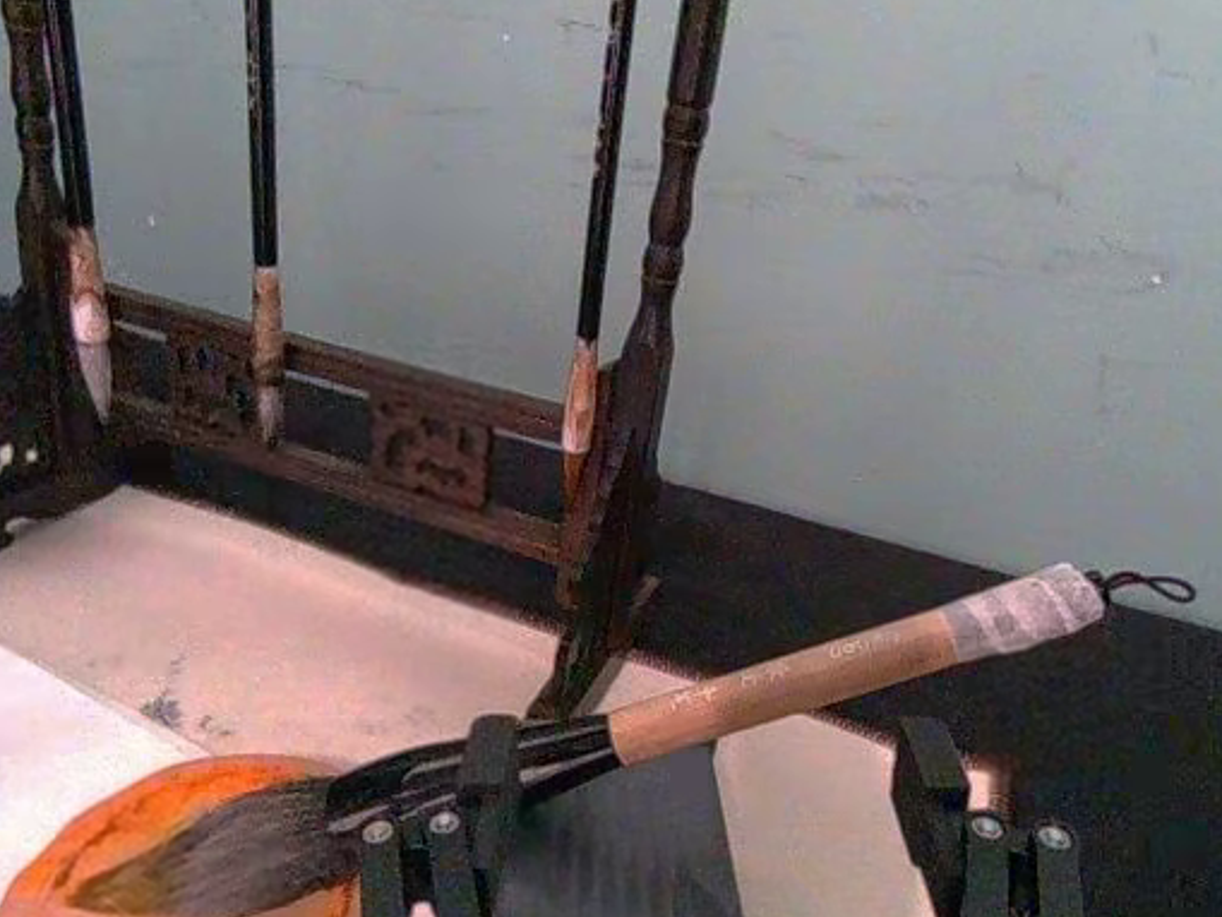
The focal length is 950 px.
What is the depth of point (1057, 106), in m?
0.389
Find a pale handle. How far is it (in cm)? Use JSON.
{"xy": [1050, 603], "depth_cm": 20.5}
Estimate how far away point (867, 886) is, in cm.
28.6
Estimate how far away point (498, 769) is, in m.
0.149
